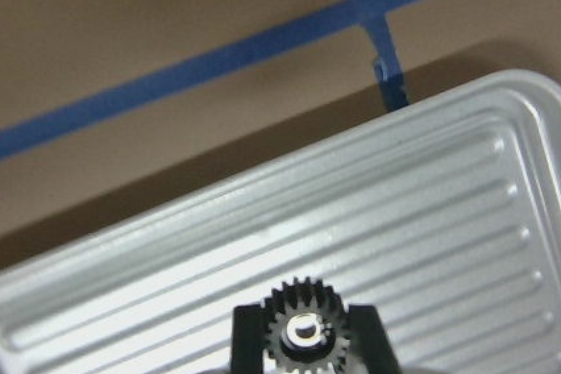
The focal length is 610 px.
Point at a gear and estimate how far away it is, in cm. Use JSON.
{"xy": [304, 315], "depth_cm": 15.2}
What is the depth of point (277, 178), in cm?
23.0
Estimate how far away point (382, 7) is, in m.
0.222
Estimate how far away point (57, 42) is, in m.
0.215
